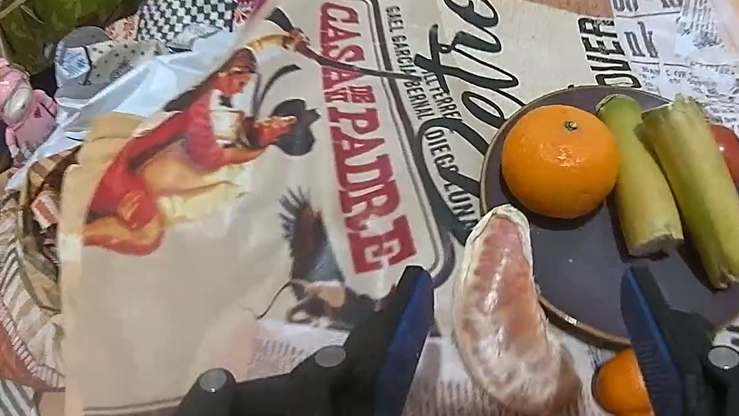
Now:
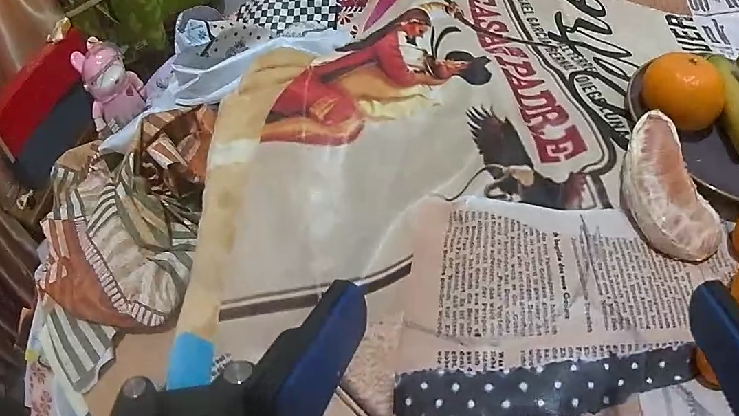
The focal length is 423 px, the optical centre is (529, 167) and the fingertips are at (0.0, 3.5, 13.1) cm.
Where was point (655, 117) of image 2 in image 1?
[502, 217]
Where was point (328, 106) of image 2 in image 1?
[133, 204]
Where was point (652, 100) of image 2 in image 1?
[511, 179]
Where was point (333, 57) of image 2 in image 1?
[155, 123]
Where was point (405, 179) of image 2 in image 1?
[210, 292]
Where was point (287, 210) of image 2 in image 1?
[109, 327]
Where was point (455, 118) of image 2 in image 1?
[264, 210]
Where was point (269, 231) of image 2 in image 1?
[98, 345]
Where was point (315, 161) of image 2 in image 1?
[125, 273]
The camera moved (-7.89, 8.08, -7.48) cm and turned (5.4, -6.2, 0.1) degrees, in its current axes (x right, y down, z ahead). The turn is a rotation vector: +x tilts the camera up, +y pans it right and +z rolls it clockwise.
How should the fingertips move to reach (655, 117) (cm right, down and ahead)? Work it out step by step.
Same point in image 1: (502, 217)
Lens distortion: small
Without the rotation = (502, 217) rotated by (-5.4, 6.2, -0.1) degrees = (548, 258)
Disparity in y = 258 - 117 = 141 px
Pixels from centre = 258 - 167 = 91 px
Depth = (focal length × move down - pixels from centre × move ahead) / disparity = (423 × 8.08 - 91 × (-7.48)) / 141 = (3417.84 - (-680.68)) / 141 = 4098.52 / 141 = 29.1 cm
Right of the camera ≈ 9.0 cm
Down from the camera ≈ -3.6 cm
Offset = (right, down, depth) - fingertips = (9.0, -3.6, 29.1) - (0.0, 3.5, 13.1) = (9.0, -7.1, 16.0) cm
If I closed now, would that point be between the fingertips? no
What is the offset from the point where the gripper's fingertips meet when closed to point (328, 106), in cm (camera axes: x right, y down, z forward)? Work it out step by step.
Same point in image 1: (133, 204)
Lens distortion: too large to triangulate
Depth by eye ≈ 26.3 cm
Right of the camera ≈ -13.6 cm
Down from the camera ≈ -4.2 cm
Offset = (right, down, depth) - fingertips = (-13.6, -4.2, 26.3) - (0.0, 3.5, 13.1) = (-13.6, -7.7, 13.2) cm
If I closed now, would that point be between the fingertips? no
